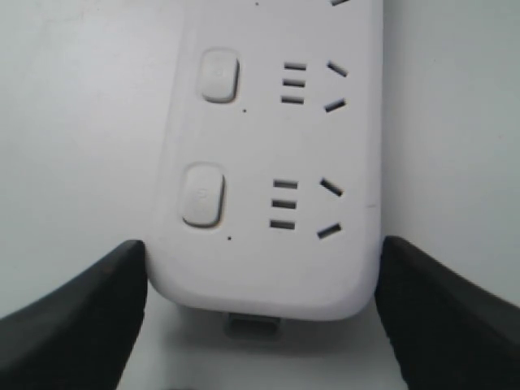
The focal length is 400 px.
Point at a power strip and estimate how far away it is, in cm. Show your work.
Position in the image: (266, 223)
Opposite edges: (162, 157), (380, 160)
Apparent size = sqrt((380 - 162)^2 + (160 - 157)^2) = 218 px
Actual size ≈ 6.0 cm
Distance from the camera = focal length * actual size / apparent size = 400 * 6.0 / 218 = 11.0 cm
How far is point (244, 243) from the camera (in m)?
0.101
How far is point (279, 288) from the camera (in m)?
0.099
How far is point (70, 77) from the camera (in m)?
0.161
